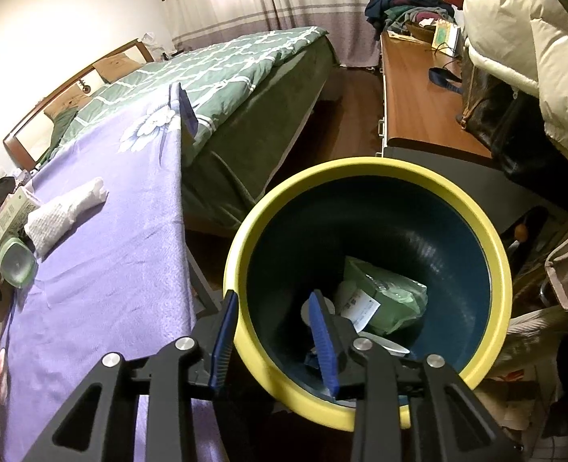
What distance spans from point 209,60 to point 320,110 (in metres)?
0.895

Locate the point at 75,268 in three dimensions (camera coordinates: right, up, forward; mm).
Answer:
(-182, -32, 158)

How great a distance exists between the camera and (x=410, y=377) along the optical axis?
0.207 ft

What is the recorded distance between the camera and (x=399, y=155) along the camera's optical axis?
18.36 inches

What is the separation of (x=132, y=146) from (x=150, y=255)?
213 millimetres

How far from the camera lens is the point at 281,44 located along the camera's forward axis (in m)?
1.143

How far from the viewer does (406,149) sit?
1.479ft

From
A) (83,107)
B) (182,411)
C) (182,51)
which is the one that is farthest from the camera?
(182,51)

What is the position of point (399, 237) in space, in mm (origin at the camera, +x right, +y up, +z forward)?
(134, -6, 264)

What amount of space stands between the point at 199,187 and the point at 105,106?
1681mm

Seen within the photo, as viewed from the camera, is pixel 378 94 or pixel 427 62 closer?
pixel 427 62

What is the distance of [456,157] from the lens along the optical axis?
40.9 centimetres

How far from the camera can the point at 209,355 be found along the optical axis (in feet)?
0.233

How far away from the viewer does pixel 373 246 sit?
0.953ft

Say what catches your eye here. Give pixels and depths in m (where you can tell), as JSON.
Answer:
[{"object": "green packet", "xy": [392, 295], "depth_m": 0.274}, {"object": "bin", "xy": [488, 231]}]

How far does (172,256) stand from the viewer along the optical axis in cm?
13.6

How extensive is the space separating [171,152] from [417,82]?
79.5 cm

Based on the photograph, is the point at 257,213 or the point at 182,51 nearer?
the point at 257,213
